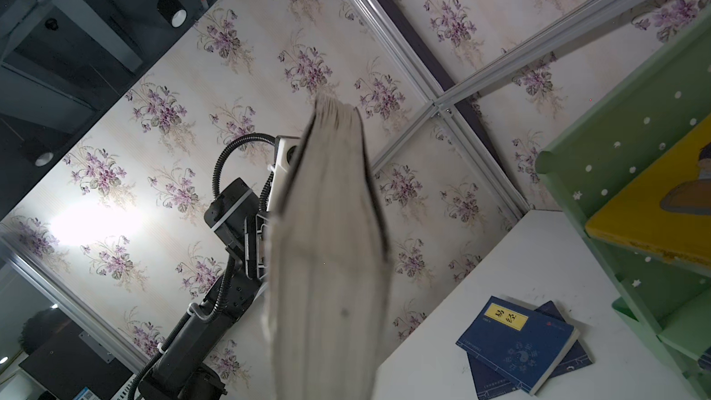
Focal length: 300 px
**To bring the camera into contact with one of the navy book located at (520,341) or the yellow book located at (670,216), which needs more travel?
1. the navy book
2. the yellow book**
1.

**Would turning the camera to the right make the navy book located at (520,341) drift toward the edge of the frame?
1. no
2. yes**
1.

**Judging sizes from this photo as if everything were the same distance away, would you overestimate or underestimate the size of the yellow book located at (670,216) relative to the navy book located at (520,341)?
1. underestimate
2. overestimate**
2.

